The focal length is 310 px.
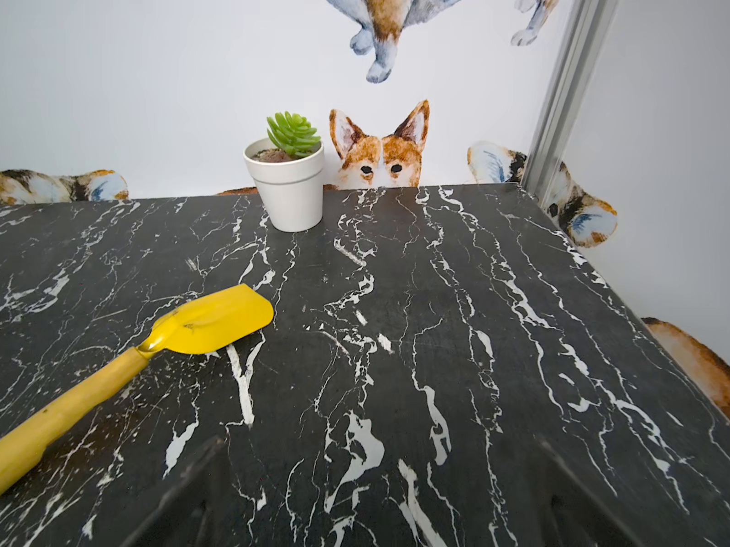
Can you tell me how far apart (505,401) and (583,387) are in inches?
2.53

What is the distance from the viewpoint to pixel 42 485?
0.199m

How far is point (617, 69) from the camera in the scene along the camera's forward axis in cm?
33.1

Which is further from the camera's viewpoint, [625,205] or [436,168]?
[436,168]

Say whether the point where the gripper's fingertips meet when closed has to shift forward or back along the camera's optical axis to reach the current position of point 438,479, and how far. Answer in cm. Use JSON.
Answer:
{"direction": "forward", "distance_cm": 9.4}

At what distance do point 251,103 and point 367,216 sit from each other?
0.694 ft

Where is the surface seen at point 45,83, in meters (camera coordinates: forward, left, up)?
(0.403, 0.398, 0.222)

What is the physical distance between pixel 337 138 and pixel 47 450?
41.5cm

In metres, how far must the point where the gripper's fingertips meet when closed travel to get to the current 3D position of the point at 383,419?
0.130

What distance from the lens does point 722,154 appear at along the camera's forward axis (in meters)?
0.238

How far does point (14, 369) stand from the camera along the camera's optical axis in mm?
262

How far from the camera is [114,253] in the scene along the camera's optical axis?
37.0 centimetres

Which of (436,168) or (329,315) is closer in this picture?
(329,315)

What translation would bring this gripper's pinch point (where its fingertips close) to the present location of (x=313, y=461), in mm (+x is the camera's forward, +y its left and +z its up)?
(106, 38, -62)

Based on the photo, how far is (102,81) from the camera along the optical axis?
0.405m

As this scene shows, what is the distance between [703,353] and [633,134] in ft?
0.707

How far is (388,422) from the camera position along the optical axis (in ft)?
0.705

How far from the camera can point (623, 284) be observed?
13.59 inches

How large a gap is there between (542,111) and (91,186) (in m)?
0.676

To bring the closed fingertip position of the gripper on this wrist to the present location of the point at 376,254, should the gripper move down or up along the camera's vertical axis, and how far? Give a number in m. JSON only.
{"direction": "up", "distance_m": 0.072}

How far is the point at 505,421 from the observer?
8.32 inches

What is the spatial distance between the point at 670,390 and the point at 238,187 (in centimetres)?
54.7

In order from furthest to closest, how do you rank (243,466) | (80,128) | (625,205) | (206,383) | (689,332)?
(80,128), (625,205), (689,332), (206,383), (243,466)

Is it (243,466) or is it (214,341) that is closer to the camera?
(243,466)

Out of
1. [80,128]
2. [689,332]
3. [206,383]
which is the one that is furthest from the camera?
[80,128]

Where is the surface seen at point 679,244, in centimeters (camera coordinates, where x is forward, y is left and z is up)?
(27.7, -29.8, 2.6)

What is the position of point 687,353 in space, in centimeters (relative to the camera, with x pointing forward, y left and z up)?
(27.6, -30.7, -7.0)
